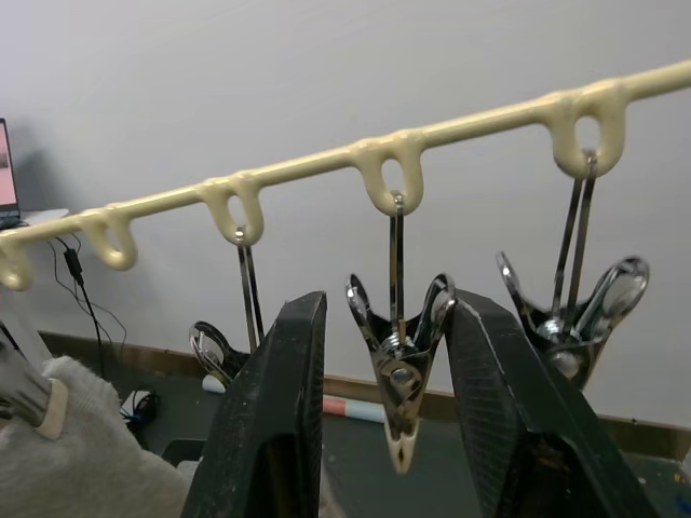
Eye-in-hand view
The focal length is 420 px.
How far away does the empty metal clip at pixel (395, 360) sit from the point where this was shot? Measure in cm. 10.9 cm from the camera.
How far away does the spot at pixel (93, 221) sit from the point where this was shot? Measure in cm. 14.5 cm from the camera.
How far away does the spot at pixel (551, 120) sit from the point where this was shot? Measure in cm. 12.1 cm from the camera.
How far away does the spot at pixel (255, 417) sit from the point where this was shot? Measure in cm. 6.2 cm from the camera.
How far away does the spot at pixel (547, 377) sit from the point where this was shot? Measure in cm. 6.7 cm from the camera.
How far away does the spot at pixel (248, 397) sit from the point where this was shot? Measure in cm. 6.6 cm from the camera.
